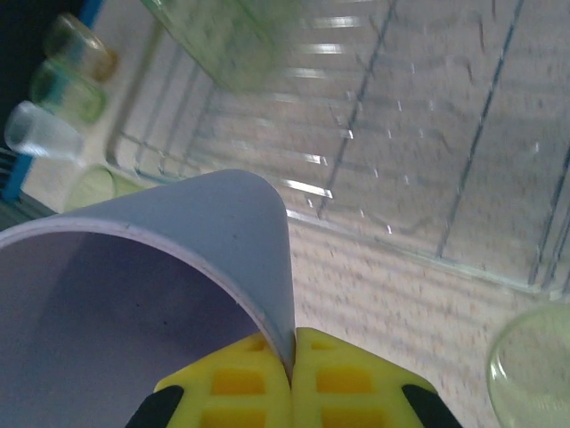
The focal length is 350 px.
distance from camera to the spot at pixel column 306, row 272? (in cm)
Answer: 34.7 cm
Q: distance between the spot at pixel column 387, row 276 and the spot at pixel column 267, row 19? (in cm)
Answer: 34.3 cm
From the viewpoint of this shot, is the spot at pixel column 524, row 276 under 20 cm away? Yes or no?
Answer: no
